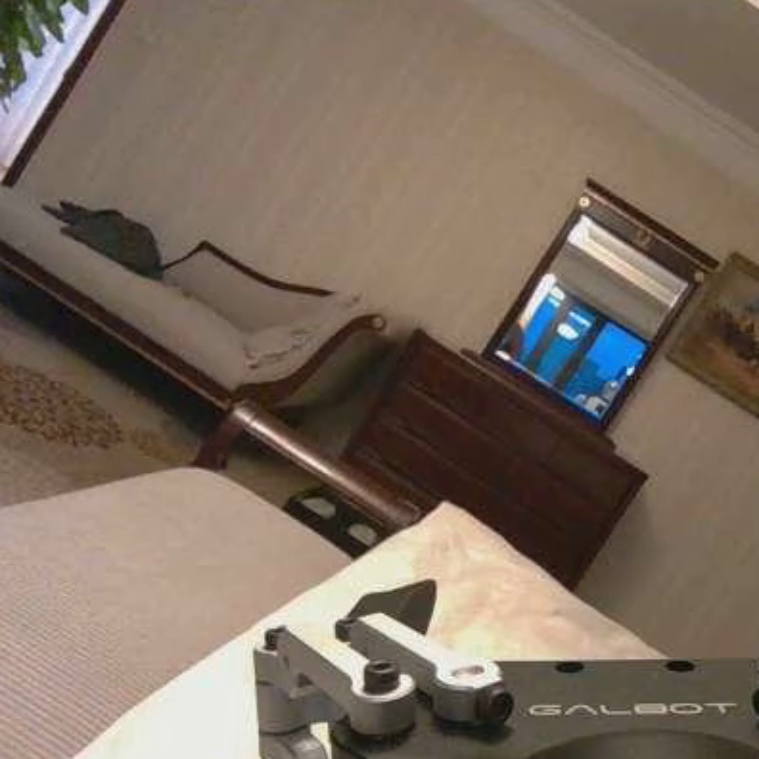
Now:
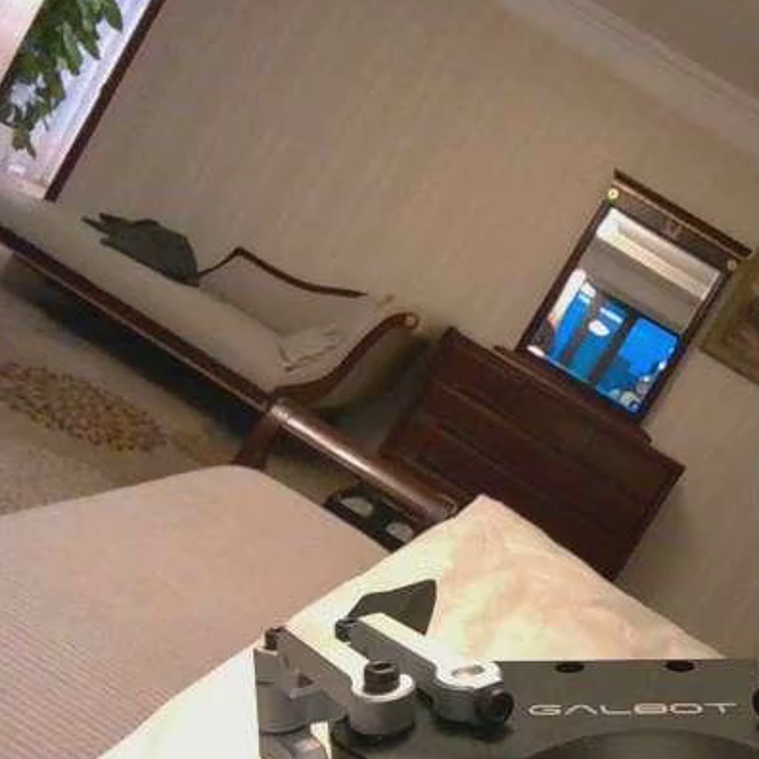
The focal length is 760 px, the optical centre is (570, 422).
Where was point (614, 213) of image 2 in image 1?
[585, 221]
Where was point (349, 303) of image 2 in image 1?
[316, 302]
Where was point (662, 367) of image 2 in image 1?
[629, 373]
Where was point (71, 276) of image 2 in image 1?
[29, 266]
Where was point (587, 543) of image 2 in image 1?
[549, 548]
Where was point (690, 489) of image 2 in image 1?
[654, 496]
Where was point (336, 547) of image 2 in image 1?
[297, 551]
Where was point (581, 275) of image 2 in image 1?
[551, 279]
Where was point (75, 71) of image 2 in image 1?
[37, 53]
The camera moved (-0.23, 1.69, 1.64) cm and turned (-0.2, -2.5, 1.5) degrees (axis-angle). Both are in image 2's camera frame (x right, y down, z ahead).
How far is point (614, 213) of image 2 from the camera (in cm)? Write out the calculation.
Same point in image 1: (585, 221)
Lens distortion: small
Corrected for the turn = (585, 221) rotated by (0.2, 2.5, -1.5) degrees = (613, 217)
Parallax in y = 217 − 213 = 4 px, too small to triangulate
Depth ≈ 350.8 cm
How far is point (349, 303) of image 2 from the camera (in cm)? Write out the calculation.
Same point in image 1: (316, 302)
Lens distortion: small
Corrected for the turn = (316, 302) rotated by (0.2, 2.5, -1.5) degrees = (349, 307)
Parallax in y = 307 − 303 = 4 px, too small to triangulate
Depth ≈ 346.6 cm
